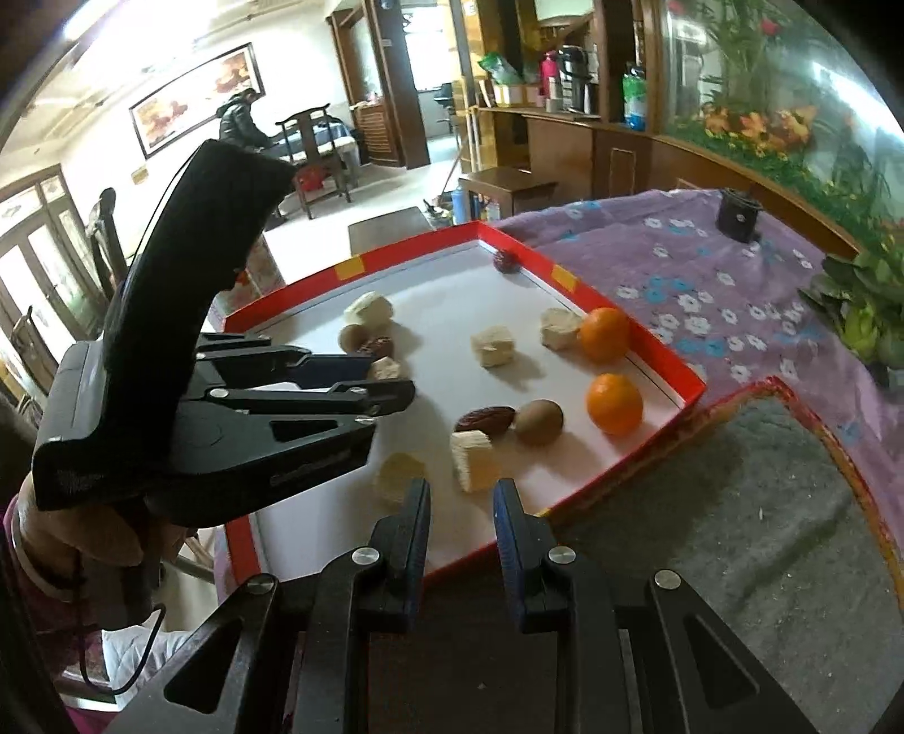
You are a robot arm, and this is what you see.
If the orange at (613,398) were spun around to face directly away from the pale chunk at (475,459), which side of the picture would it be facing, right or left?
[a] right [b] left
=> a
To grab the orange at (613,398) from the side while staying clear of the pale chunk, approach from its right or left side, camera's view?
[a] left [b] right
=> b
